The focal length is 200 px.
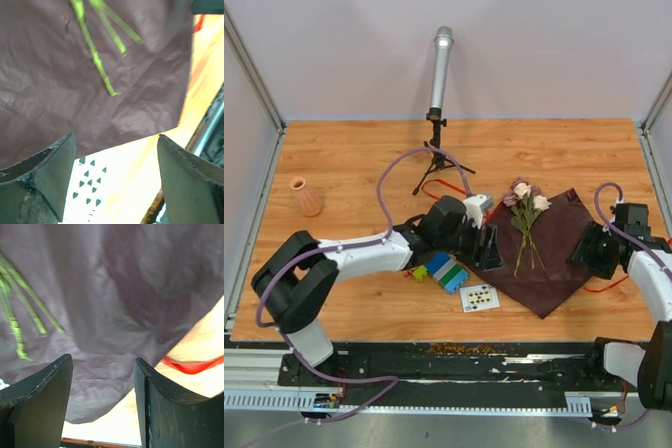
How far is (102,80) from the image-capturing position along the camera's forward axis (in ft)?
0.742

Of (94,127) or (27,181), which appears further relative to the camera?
(94,127)

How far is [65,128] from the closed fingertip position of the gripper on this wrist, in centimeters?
6.9

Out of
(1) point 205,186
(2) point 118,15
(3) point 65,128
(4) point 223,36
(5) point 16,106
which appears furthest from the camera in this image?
(4) point 223,36

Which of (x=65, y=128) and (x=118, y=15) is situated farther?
(x=118, y=15)

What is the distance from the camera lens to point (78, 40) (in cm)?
21.3

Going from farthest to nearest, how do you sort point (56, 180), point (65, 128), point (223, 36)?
1. point (223, 36)
2. point (65, 128)
3. point (56, 180)

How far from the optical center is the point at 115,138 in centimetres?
23.7

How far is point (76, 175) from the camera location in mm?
220

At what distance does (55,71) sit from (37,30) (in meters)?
0.038

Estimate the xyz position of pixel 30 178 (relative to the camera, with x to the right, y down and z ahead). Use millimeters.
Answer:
(-29, 24, 72)

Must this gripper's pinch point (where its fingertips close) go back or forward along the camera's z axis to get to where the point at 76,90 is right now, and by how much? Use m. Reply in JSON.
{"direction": "forward", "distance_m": 0.056}

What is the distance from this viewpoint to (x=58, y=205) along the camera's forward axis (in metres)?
0.104

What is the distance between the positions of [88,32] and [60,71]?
59mm

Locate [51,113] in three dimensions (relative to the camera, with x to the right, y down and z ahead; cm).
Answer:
(-5.5, 0.2, 18.6)

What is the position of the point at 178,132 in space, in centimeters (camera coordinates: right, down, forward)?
(10.4, 3.2, 30.8)

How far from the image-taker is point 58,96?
191mm

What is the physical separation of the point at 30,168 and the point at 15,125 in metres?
0.090

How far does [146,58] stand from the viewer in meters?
0.260

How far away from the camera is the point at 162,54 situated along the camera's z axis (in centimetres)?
27.0

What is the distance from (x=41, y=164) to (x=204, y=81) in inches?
12.69

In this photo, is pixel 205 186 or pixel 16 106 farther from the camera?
pixel 16 106

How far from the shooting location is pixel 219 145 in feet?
1.175

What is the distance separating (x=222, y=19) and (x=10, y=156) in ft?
1.320

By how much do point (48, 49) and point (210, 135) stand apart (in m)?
0.302

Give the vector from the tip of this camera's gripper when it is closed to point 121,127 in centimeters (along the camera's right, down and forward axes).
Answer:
(0.8, 0.0, 9.1)

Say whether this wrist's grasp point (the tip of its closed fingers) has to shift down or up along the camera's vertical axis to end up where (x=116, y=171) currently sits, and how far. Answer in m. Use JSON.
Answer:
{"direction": "down", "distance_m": 0.055}
